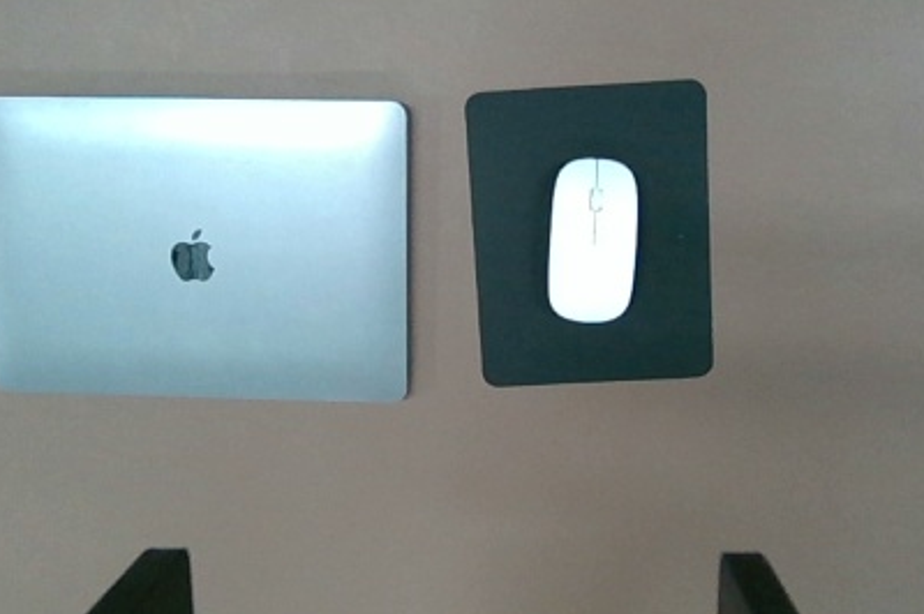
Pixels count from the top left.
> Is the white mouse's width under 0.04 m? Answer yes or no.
no
